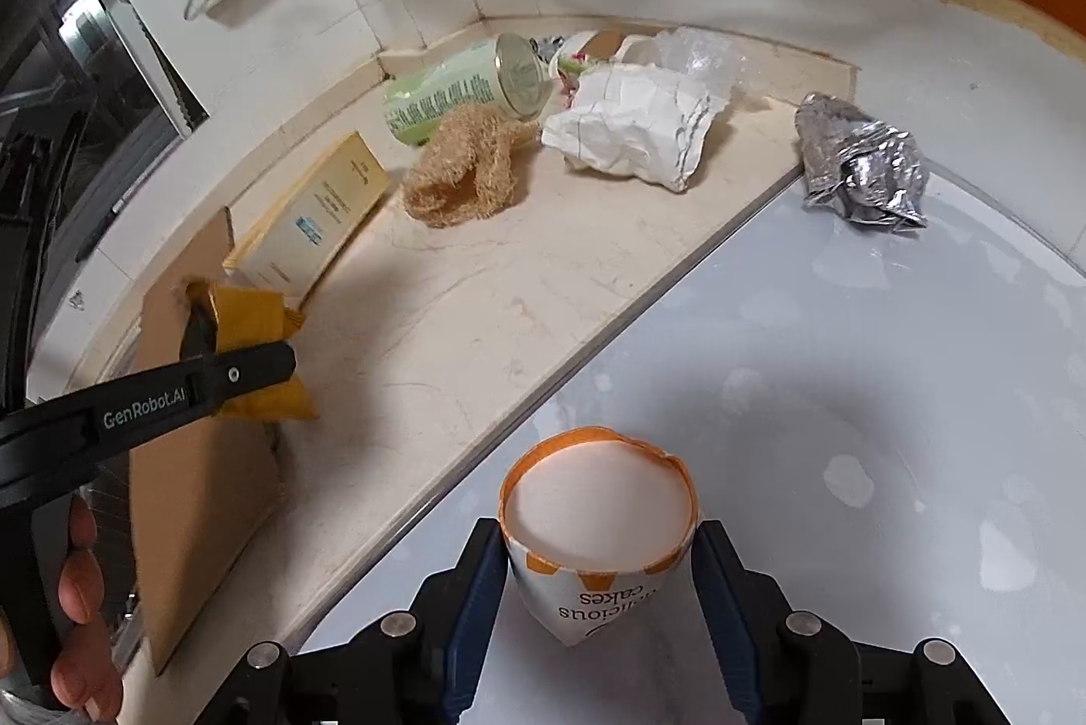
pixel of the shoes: not in view
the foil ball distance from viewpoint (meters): 0.17
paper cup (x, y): column 597, row 546
